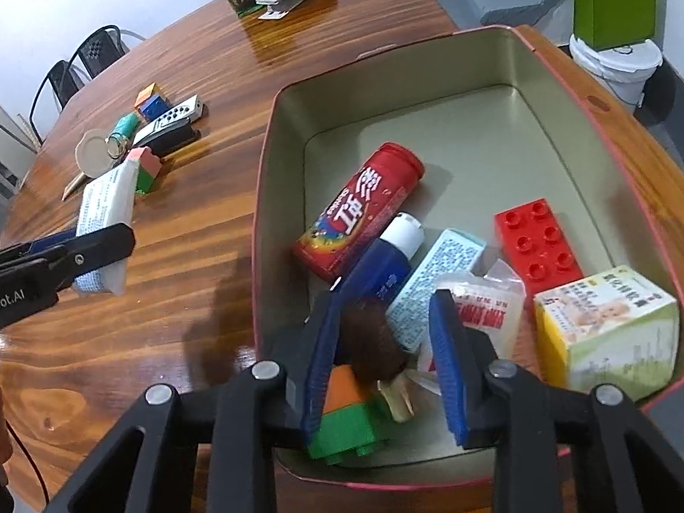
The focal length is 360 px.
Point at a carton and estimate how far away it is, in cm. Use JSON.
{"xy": [608, 331], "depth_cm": 10.3}
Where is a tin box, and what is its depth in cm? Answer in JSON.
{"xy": [265, 183], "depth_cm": 19.6}
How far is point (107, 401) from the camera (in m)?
0.200
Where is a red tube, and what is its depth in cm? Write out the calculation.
Location: (360, 206)
Edges: (309, 270), (411, 151)
Size in pixels = √((411 - 309)² + (270 - 151)²) = 157 px
Actual size ≈ 9.1 cm
Depth = focal length × actual size / size in pixels = 360 × 9.1 / 157 = 20.9 cm
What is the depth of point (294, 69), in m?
0.367
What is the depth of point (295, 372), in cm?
7.7
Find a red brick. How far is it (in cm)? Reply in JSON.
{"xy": [542, 242], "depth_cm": 17.0}
